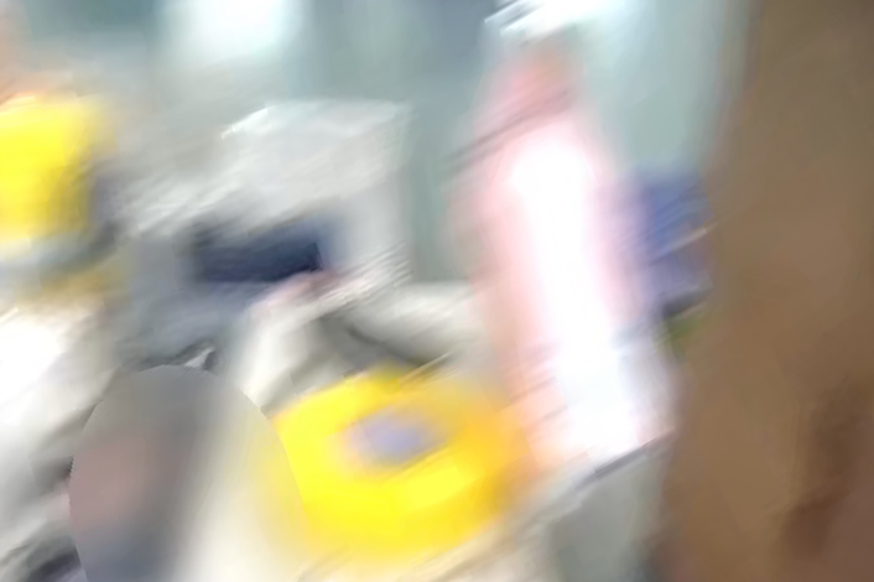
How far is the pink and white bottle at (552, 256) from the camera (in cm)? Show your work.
Edges: (509, 52), (602, 459)
Physical size ≈ 35.0 cm
Size in pixels = √((602 - 509)² + (459 - 52)²) = 417 px
Focal length ≈ 990 px
Depth = focal length × physical size / size in pixels = 990 × 35.0 / 417 = 83.1 cm
